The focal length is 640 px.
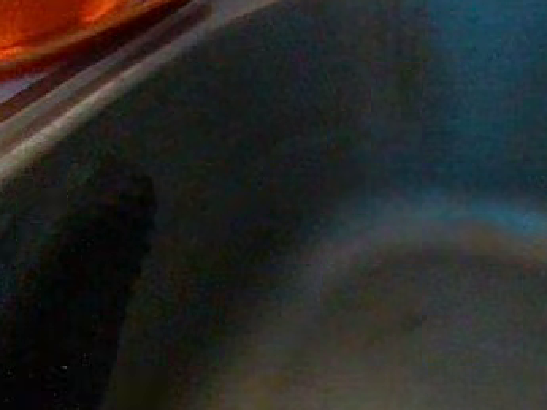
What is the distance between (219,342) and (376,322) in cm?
8.5

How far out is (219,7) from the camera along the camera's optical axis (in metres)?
0.31

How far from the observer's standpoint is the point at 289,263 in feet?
1.19

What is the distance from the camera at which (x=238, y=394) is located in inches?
12.94

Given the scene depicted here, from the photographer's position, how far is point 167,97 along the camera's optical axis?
278 mm

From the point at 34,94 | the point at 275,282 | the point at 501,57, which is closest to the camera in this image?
the point at 34,94

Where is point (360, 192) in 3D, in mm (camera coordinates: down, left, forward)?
(-8, -50, 367)

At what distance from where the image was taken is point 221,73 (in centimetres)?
30.0

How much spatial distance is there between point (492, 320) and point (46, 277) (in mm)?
298

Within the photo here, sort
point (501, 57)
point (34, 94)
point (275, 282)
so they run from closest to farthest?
point (34, 94) < point (501, 57) < point (275, 282)

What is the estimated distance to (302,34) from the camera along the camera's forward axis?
31.8 cm

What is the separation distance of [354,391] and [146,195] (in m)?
0.25

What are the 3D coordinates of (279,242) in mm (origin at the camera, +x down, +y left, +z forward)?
(20, -4, 358)

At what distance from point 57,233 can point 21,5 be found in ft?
0.74

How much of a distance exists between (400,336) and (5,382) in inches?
11.58

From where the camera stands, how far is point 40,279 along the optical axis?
71 mm

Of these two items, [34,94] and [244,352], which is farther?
[244,352]

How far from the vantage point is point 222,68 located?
0.985 feet

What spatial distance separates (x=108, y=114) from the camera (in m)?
0.26

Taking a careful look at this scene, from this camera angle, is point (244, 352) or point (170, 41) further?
point (244, 352)

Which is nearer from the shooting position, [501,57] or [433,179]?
[501,57]

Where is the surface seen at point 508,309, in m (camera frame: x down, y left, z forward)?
(0.055, -0.123, 0.333)
